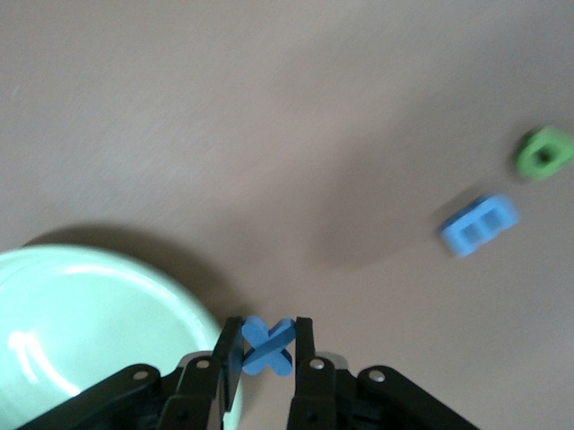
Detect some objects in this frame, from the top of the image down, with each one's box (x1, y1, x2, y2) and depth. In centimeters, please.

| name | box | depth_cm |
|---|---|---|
| blue rectangular block | [440, 194, 519, 257] | 20.5 |
| mint green bowl | [0, 245, 220, 430] | 23.2 |

